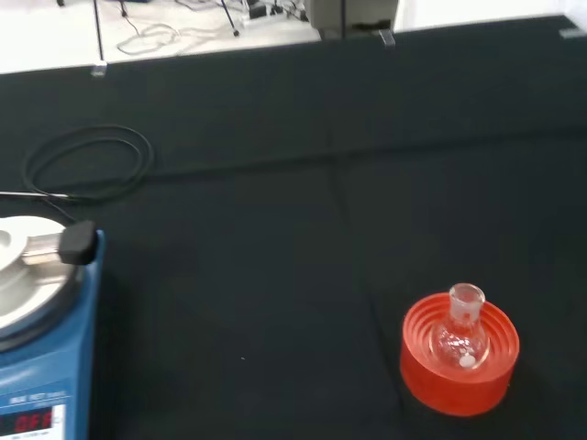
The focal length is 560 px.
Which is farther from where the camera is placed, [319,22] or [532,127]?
[319,22]

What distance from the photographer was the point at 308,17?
244.1 centimetres

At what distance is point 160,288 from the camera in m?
0.60

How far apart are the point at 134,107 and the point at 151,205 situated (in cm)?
23.7

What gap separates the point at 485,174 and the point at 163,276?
0.41 m

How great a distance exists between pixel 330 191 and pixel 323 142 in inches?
4.13

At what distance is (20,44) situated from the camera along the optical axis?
2602 mm

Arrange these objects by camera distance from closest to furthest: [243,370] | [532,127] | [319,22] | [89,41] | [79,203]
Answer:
[243,370]
[79,203]
[532,127]
[319,22]
[89,41]

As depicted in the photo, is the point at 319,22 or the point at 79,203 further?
the point at 319,22

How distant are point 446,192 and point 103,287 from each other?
0.41 m

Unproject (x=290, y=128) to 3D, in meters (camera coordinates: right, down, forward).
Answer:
(-0.008, -0.132, 0.803)

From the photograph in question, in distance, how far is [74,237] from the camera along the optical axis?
495mm

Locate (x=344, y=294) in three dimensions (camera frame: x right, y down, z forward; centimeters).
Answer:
(5.0, 7.7, 57.8)

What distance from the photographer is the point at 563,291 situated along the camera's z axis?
57.0 centimetres

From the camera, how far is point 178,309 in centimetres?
57.5

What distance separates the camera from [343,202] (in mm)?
682

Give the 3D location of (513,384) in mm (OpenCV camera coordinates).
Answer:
(191, 144, 497)

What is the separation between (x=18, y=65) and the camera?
8.050ft

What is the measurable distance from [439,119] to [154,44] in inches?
81.74

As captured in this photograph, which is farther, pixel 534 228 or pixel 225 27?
pixel 225 27

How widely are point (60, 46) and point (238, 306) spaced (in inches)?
94.82

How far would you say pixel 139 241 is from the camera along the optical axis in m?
0.65

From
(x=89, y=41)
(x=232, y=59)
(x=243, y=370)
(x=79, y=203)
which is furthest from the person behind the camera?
(x=89, y=41)
